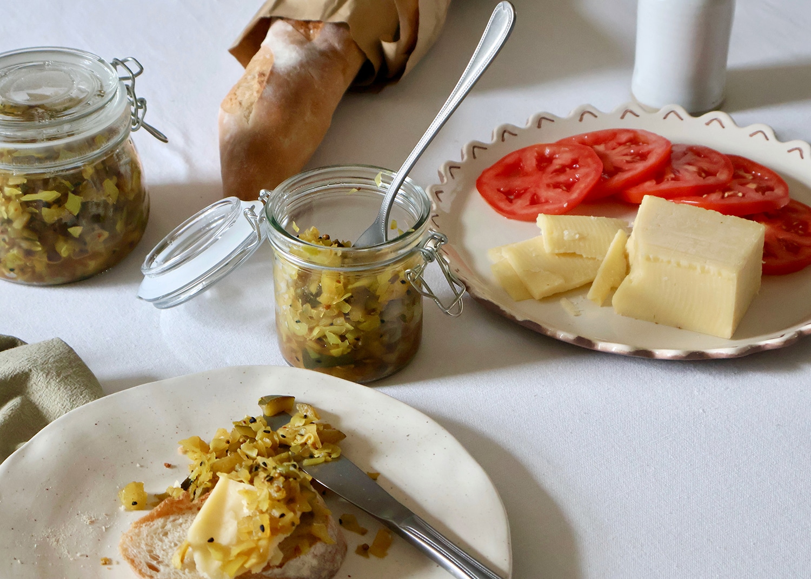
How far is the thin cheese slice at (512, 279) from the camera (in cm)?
102.8
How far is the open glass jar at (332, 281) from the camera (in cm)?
96.7
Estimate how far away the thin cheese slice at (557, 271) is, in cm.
102.4
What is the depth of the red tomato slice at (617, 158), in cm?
110.5
